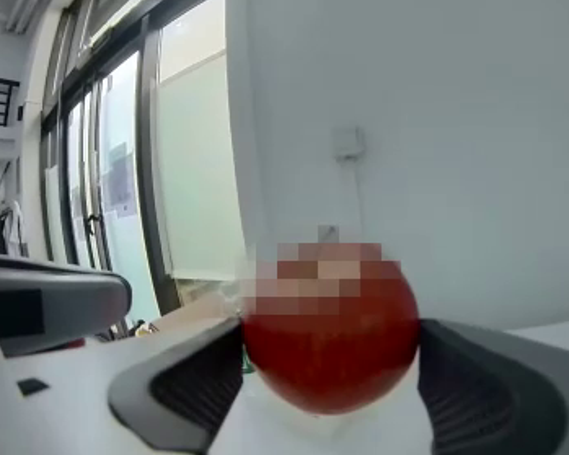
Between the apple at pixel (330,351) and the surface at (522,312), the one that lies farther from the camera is the surface at (522,312).
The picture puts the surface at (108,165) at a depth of 1685 mm.
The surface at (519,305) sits 454 mm from the camera.
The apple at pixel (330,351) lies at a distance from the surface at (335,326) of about 8 mm.
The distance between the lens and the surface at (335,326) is 71 mm.
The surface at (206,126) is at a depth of 1211 mm.
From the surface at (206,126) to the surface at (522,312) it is 1476 mm.
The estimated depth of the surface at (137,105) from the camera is 1361 mm.
